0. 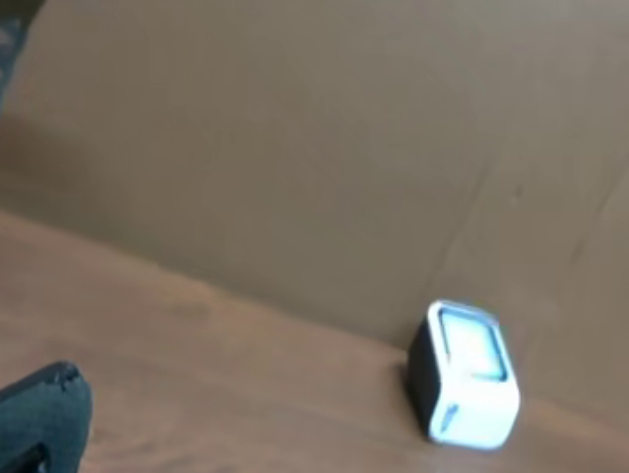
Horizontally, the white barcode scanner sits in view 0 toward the right.
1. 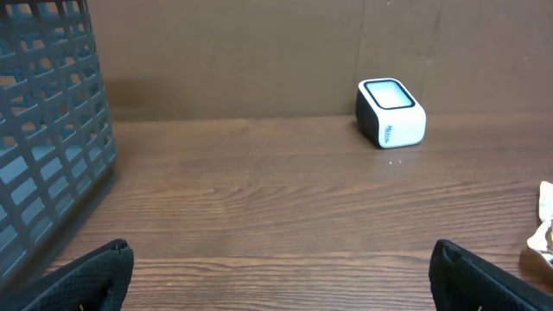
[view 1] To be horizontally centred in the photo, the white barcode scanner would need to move left.
